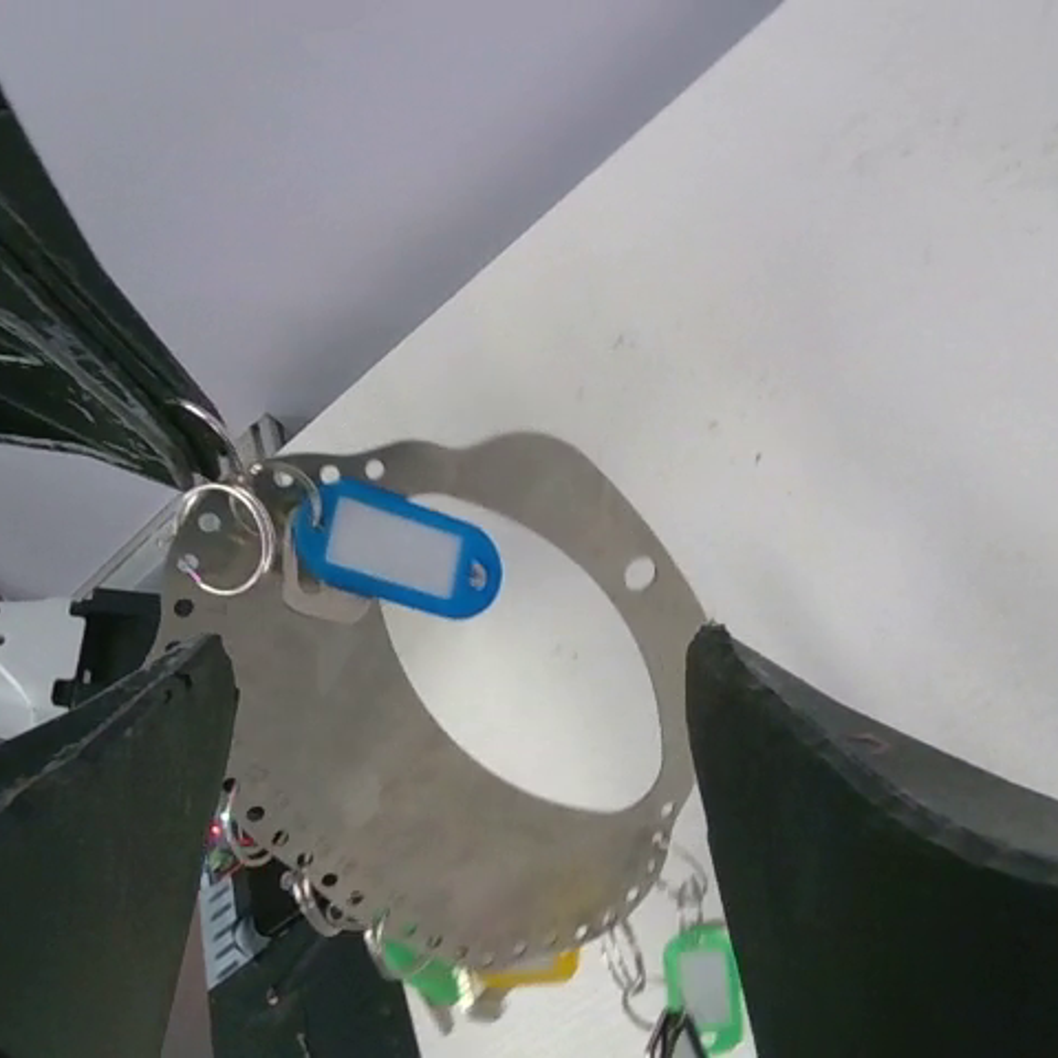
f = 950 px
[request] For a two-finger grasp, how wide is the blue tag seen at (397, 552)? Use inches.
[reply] 0.9 inches
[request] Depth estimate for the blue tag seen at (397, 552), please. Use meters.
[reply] 0.212 meters
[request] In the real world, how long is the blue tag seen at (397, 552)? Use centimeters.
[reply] 4.9 centimeters
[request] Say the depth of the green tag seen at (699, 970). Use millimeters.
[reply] 366 millimeters
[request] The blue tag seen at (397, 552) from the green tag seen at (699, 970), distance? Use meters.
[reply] 0.249 meters
